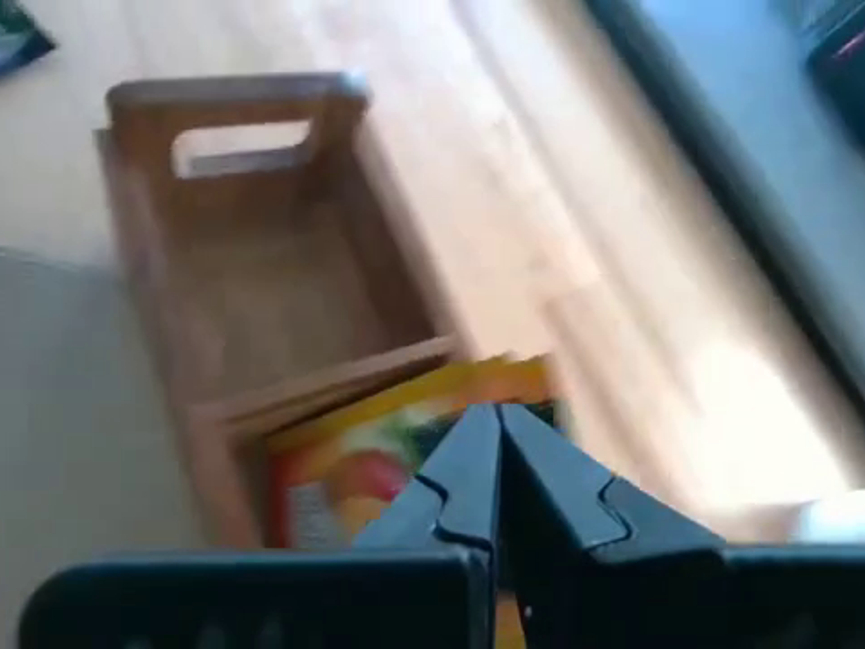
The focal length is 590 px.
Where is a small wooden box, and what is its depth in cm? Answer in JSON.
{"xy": [283, 289], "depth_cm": 20.1}
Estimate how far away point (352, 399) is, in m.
0.157
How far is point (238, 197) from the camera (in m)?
0.196
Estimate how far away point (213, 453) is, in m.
0.134
